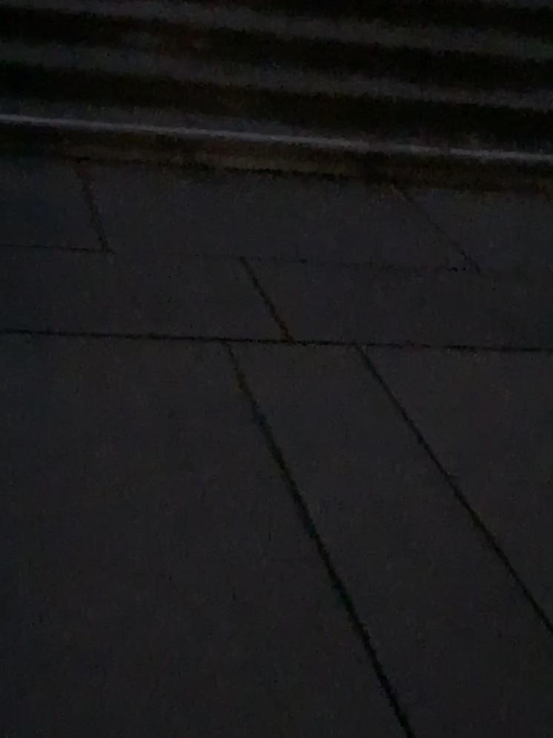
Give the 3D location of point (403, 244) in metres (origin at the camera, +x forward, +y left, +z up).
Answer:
(4.32, -0.47, 0.46)

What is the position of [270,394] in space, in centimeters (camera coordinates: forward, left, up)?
(307, 2, -7)

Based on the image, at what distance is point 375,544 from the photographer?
255 centimetres

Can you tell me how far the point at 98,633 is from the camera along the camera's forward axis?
2.12 m

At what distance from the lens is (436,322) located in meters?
3.71

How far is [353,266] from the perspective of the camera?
4022mm

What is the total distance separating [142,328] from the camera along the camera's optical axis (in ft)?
10.8

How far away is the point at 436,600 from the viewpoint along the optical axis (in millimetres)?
2403

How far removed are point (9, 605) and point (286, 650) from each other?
0.52 meters

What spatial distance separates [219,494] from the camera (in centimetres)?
261

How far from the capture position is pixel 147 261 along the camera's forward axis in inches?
147

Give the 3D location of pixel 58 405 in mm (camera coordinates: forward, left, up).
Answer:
(2816, 525, -88)

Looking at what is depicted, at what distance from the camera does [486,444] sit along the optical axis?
9.98 feet
